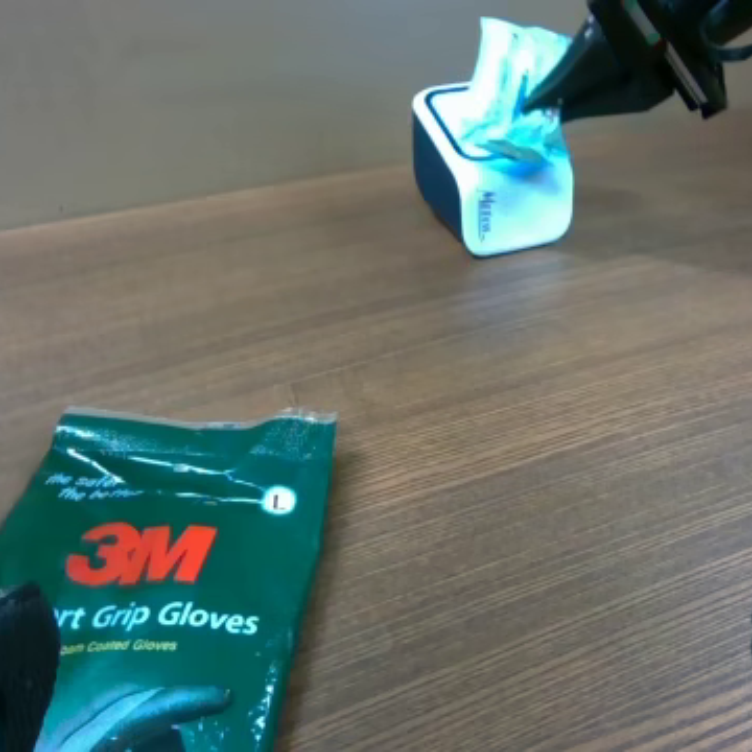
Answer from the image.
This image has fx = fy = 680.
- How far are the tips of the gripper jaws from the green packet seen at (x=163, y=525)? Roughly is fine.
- 212 millimetres
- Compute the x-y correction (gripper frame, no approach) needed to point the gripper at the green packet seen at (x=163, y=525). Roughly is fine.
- 101 millimetres left; 106 millimetres down
